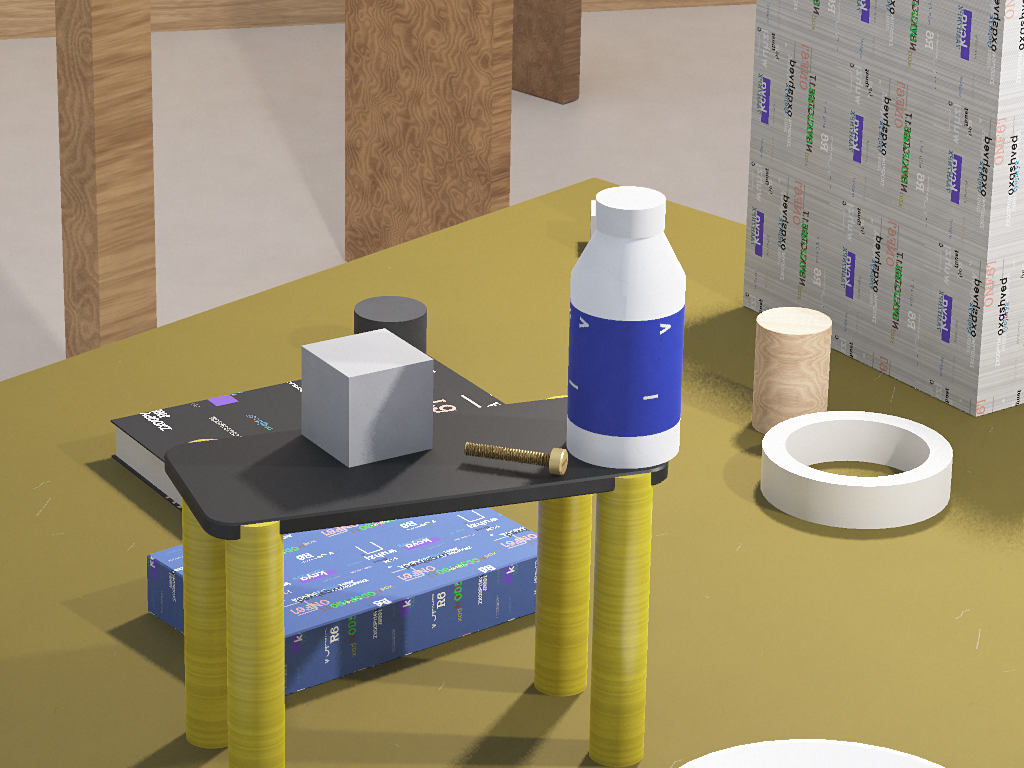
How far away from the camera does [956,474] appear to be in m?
1.933

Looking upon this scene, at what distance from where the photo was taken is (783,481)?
6.163 feet

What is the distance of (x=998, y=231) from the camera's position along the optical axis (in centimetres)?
196.7

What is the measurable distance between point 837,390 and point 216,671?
53.9 cm

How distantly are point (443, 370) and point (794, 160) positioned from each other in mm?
250

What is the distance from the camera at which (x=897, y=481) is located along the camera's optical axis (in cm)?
186.3

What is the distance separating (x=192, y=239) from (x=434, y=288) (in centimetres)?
240.1

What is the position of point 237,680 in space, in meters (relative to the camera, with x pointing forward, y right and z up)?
(1.547, -0.117, -0.126)

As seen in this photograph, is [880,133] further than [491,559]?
Yes

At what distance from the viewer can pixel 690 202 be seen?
4.709 meters

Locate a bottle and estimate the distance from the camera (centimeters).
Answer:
[626, 336], 155.4 centimeters

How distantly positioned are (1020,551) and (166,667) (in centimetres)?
44.5

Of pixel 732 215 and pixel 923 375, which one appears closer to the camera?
pixel 923 375

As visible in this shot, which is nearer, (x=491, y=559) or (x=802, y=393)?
(x=491, y=559)

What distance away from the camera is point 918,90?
6.515 ft

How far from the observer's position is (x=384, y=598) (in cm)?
170.8

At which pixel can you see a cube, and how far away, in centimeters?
[367,397], 156.6 centimeters

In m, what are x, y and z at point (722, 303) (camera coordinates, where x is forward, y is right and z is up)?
(2.161, 0.125, 0.048)

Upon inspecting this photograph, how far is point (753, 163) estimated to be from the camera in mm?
2119
